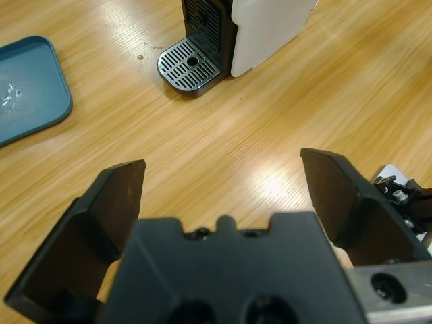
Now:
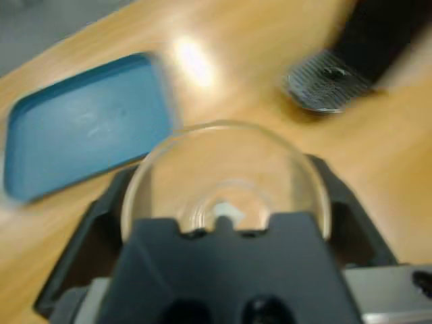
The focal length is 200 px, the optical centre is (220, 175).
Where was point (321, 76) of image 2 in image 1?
[181, 61]
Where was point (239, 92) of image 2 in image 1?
[125, 73]
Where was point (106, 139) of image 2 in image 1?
[6, 115]
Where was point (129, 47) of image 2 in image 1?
[25, 30]
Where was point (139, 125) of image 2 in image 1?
[35, 101]
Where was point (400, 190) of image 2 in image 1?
[234, 144]
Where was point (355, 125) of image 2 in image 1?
[210, 100]
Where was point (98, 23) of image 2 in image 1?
out of view
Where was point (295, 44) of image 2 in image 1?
[172, 32]
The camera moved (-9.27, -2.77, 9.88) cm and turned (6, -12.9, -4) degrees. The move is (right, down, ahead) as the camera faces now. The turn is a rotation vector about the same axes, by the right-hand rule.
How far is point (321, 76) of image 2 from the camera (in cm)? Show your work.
In image 1: (181, 61)
Lens distortion: small
Corrected for the turn = (181, 61) rotated by (-6, 12.9, 4) degrees = (234, 88)
Parallax in x = 234 - 321 = -87 px
Pixels from centre = 234 - 220 = 14 px
Depth = (focal length · move right - pixels from centre · move ahead) / parallax = (200 · (-9.27) - 14 · 9.88) / (-87) = (-1854 - 138.32) / (-87) = -1992.32 / (-87) = 22.9 cm
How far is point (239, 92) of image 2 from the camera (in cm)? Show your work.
In image 1: (125, 73)
Lens distortion: small
Corrected for the turn = (125, 73) rotated by (-6, 12.9, 4) degrees = (184, 100)
Parallax in x = 184 - 239 = -55 px
Pixels from centre = 184 - 220 = -36 px
Depth = (focal length · move right - pixels from centre · move ahead) / parallax = (200 · (-9.27) - (-36) · 9.88) / (-55) = (-1854 - (-355.68)) / (-55) = -1498.32 / (-55) = 27.2 cm
